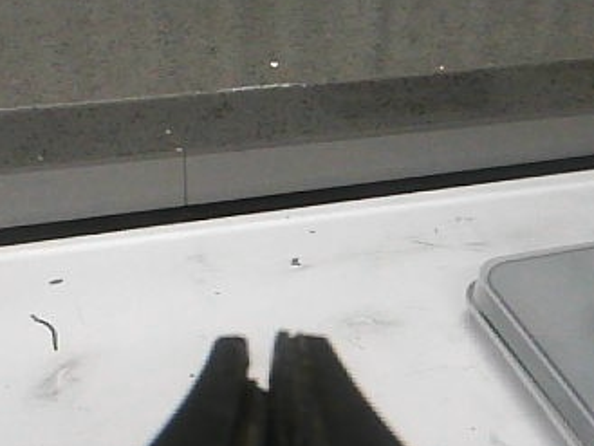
Query: Who's farther from the camera here, the spot at pixel (535, 322) or the spot at pixel (148, 147)?
Result: the spot at pixel (148, 147)
Query: Between the spot at pixel (535, 322) and the spot at pixel (148, 147), what's the distance? A rough figure will do.
Result: 25 centimeters
Query: Can you tell if the spot at pixel (363, 47) is more than 30 centimeters away from the camera? Write 1 for yes and 0 for no.
Result: 1
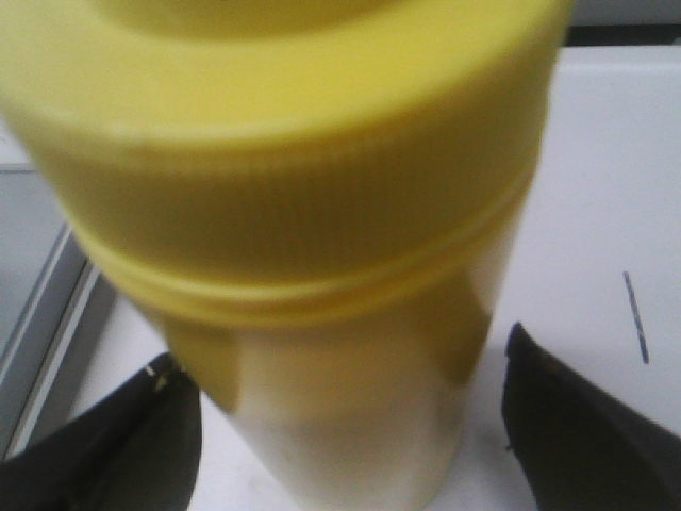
Query: Who's farther from the camera here, the spot at pixel (165, 278) or the spot at pixel (80, 355)?
Result: the spot at pixel (80, 355)
Query: Between the spot at pixel (165, 278) and the spot at pixel (596, 144), what's the distance? A rough figure will do.
Result: 24 centimeters
Query: Can you tell if the spot at pixel (78, 379) is more than 10 centimeters away from the camera? Write 1 for yes and 0 for no.
Result: 1
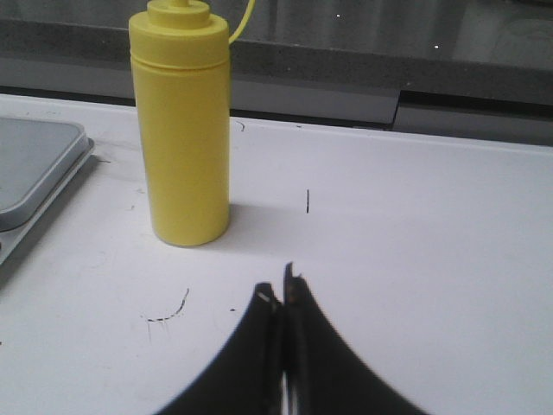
Query: Who's farther from the camera here, the spot at pixel (193, 239) or the spot at pixel (499, 379)?
Result: the spot at pixel (193, 239)
Query: Between the spot at pixel (132, 275) and the spot at pixel (187, 281), what's the distance? A rough figure will do.
Result: 4 centimeters
Query: Can you tell if the spot at pixel (132, 275) is more than 60 centimeters away from the camera? Write 1 for yes and 0 for no.
Result: 0
